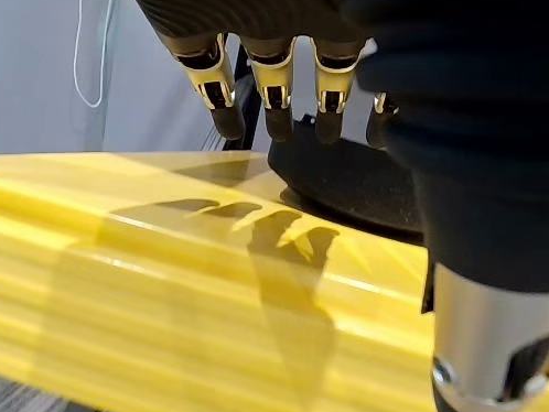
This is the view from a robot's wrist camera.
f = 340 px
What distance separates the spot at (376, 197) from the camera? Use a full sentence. Along the camera's viewing axis, the spot at (376, 197) is 7.6 in out.
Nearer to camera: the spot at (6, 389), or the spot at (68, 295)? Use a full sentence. Out of the spot at (6, 389) and the spot at (68, 295), closest to the camera is the spot at (68, 295).
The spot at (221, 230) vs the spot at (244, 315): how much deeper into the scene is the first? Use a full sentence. The distance from the camera to the spot at (221, 230) exceeds that to the spot at (244, 315) by 1.1 in.
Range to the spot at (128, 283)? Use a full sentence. Along the camera's viewing axis, the spot at (128, 283) is 3.8 in out.
